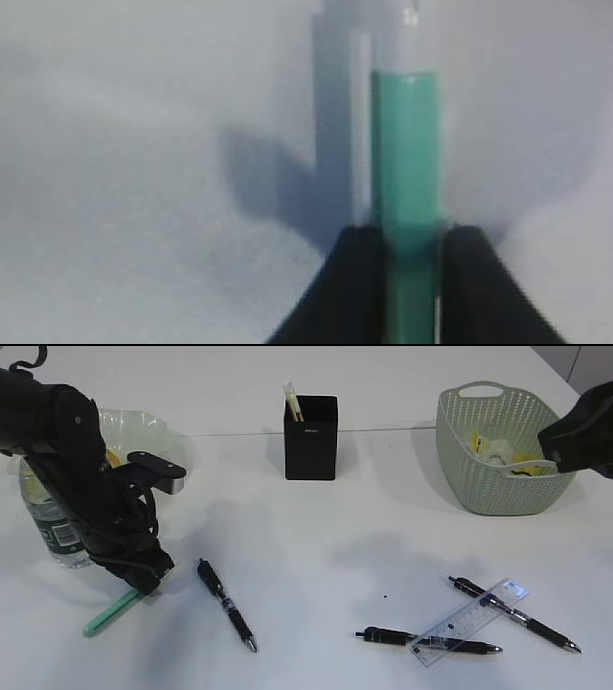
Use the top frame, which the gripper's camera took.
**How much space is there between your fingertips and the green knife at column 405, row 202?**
1.4 centimeters

